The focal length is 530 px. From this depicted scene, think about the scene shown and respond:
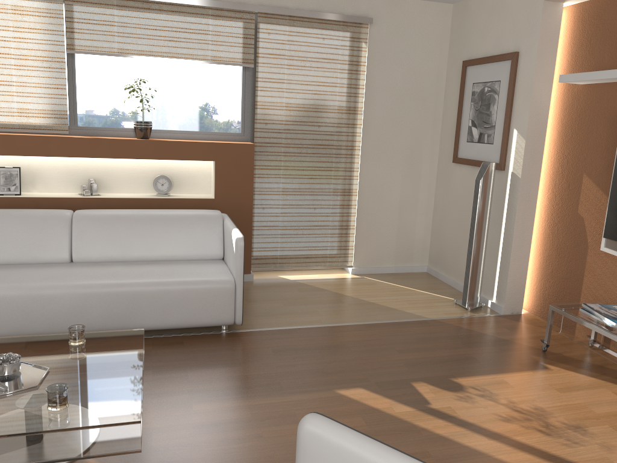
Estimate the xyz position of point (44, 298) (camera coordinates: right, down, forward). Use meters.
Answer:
(-1.56, 0.39, 3.15)

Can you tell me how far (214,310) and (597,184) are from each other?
269 cm

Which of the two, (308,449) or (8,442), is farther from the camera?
(8,442)

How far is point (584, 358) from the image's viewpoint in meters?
3.44

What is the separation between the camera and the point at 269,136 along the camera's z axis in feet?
15.1

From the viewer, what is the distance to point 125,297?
3.28 m

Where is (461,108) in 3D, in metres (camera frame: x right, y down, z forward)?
(1.34, -1.08, 4.69)

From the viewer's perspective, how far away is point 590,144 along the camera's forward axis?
12.0 feet

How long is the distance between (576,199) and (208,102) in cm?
305

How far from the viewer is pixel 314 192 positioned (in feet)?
15.8

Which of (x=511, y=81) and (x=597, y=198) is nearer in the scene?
(x=597, y=198)

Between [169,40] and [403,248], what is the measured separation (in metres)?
2.81

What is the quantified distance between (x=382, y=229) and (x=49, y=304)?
300 centimetres

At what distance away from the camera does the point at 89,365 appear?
7.75 ft

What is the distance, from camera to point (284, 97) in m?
4.58

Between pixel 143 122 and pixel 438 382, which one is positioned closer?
pixel 438 382

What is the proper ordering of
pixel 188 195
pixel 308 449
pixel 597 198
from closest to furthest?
1. pixel 308 449
2. pixel 597 198
3. pixel 188 195

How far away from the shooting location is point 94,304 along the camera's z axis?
3239 millimetres

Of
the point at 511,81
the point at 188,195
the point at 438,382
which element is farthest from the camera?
the point at 188,195

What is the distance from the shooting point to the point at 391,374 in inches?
121

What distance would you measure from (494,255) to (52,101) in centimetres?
366

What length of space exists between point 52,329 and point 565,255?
3.50m

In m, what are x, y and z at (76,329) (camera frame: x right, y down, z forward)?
(-1.13, 0.48, 2.61)
